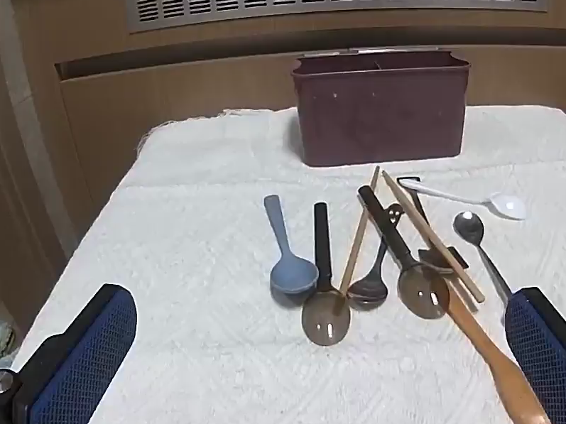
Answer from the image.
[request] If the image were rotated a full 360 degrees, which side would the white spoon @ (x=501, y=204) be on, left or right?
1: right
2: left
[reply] 1: right
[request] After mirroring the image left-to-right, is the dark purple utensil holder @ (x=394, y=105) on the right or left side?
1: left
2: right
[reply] 1: left
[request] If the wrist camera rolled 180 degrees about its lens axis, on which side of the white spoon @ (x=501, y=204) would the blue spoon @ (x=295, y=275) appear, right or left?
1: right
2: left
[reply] 1: right
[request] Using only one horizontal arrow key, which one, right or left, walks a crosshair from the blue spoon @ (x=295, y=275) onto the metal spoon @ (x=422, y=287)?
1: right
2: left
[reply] 1: right
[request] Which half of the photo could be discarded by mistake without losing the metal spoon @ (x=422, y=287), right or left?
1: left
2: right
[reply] 1: left
